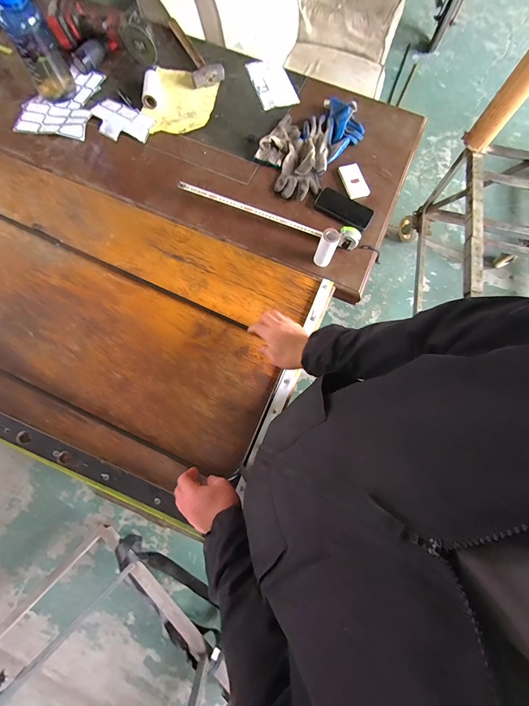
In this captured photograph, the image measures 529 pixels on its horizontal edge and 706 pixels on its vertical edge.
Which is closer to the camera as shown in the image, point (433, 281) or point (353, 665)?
point (353, 665)

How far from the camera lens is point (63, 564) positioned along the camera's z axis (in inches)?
45.45

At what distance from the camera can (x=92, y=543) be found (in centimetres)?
116.1

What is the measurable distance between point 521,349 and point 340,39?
205.8 centimetres

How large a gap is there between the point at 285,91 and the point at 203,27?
1.694 ft

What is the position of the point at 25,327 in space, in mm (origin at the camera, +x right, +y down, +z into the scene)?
(-565, -60, 711)

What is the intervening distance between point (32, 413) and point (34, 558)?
1006 mm

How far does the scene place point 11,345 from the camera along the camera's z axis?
2.293 feet

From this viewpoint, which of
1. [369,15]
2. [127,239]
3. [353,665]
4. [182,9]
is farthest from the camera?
[369,15]

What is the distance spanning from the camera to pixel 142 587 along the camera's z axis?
1100mm

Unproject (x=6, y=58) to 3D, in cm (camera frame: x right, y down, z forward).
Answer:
(-80.9, -92.4, 94.6)

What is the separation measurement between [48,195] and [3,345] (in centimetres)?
42.5

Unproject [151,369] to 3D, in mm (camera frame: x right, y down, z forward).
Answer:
(-263, 38, 701)

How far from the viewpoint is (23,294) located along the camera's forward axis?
732mm

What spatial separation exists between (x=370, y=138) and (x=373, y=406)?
3.144 ft

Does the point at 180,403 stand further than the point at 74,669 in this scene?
No

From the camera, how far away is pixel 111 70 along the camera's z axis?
0.961 metres

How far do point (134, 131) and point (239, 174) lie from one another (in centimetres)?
34.0

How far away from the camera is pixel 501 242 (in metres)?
1.054

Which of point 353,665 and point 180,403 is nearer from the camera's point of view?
point 353,665

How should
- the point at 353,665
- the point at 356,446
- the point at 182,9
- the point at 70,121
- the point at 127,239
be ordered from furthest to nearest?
1. the point at 182,9
2. the point at 70,121
3. the point at 127,239
4. the point at 356,446
5. the point at 353,665

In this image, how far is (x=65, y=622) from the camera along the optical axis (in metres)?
1.173

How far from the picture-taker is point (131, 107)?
2.966 ft
